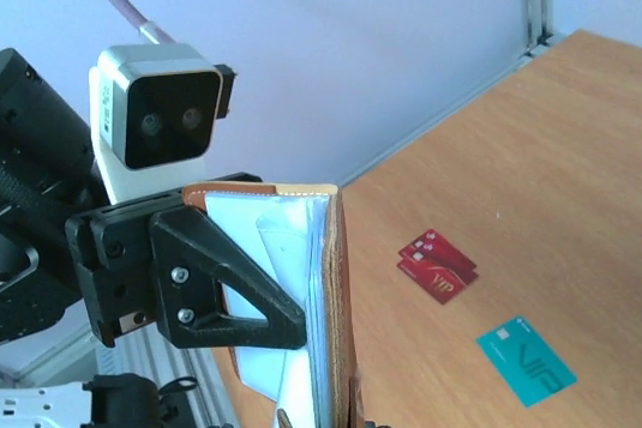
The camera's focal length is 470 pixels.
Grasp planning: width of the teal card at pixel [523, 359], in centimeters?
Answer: 5.3 centimeters
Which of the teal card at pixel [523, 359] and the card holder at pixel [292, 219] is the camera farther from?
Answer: the teal card
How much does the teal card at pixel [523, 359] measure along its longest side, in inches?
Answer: 3.2 inches
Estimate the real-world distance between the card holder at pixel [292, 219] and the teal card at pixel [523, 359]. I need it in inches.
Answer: 14.9 inches
